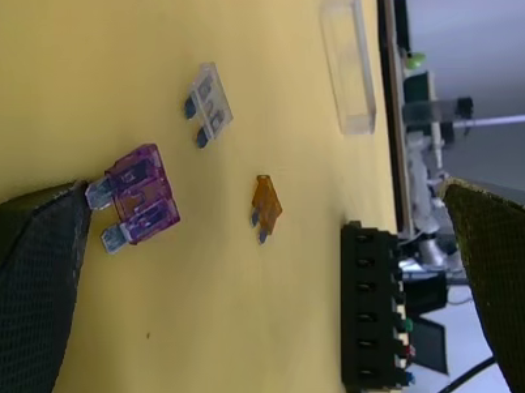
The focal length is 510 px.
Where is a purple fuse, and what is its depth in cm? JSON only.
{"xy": [135, 184], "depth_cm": 10.2}
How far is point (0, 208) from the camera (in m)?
0.07
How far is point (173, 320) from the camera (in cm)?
11.6
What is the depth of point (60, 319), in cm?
7.7
